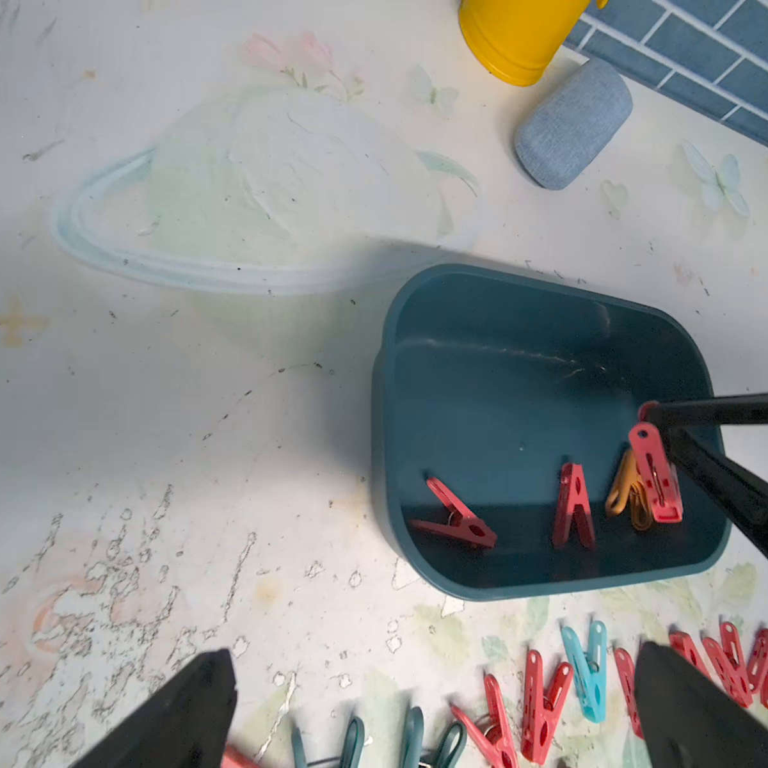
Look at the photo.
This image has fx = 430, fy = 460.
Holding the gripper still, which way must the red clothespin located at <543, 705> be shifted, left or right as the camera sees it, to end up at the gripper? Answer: Left
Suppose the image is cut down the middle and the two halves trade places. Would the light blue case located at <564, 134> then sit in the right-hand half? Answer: No
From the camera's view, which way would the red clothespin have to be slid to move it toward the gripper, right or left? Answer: Left
